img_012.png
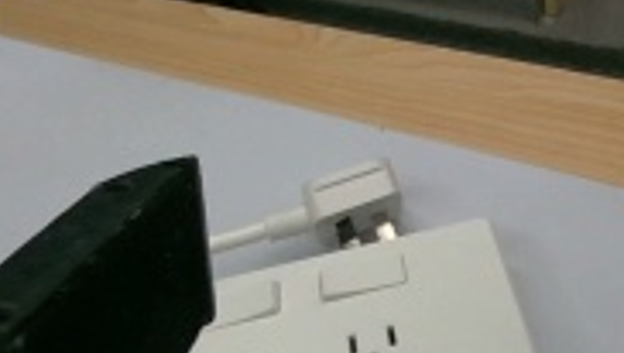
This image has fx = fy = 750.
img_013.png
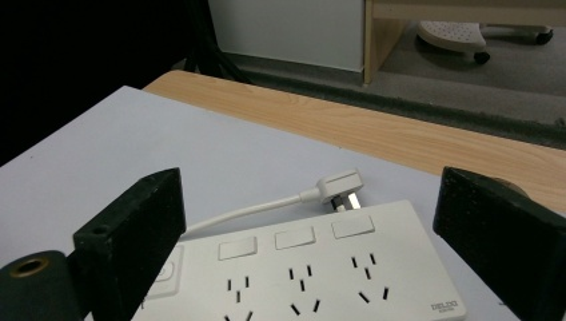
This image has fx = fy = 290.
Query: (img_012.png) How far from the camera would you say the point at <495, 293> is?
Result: 243 mm.
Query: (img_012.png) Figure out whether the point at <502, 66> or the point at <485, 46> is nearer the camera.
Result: The point at <502, 66>.
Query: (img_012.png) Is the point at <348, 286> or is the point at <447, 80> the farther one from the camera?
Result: The point at <447, 80>.
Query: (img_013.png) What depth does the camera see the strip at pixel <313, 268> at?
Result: 199 mm.
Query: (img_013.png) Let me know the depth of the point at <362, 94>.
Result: 1436 mm.
